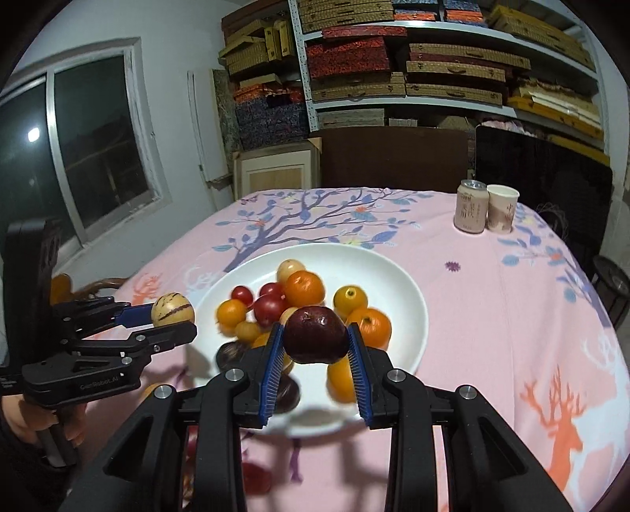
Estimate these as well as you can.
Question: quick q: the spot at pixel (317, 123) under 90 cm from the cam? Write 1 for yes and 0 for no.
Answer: 0

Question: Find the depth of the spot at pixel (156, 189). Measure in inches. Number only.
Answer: 46.6

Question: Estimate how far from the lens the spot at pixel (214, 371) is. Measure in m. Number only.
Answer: 0.213

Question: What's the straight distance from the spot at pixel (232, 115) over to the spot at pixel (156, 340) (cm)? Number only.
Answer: 181.7

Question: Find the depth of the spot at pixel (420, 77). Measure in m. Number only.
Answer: 0.875

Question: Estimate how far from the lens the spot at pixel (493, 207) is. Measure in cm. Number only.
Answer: 35.5

